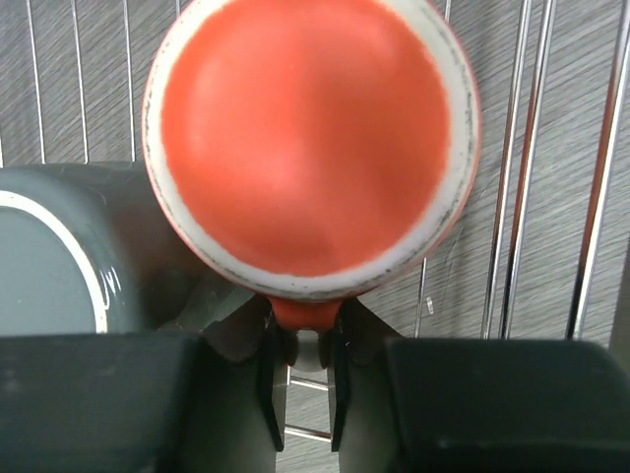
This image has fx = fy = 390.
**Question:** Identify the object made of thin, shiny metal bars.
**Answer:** A wire rack

**Question:** What depth does the camera see the orange mug @ x=305, y=138 at? Tell me briefly.
**Answer:** Somewhere near 7.2 centimeters.

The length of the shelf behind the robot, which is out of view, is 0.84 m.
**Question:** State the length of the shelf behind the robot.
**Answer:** The shelf behind the robot is 0.84 m long.

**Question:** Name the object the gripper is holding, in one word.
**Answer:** Mug

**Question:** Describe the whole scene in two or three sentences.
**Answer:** A dark gripper holds an orange mug by its handle, with the mug's round base and pale rim facing the camera. A dark grey mug with a white ring on its base lies to the left. Thin metal wires of a rack run across the view above a grey, streaky surface.

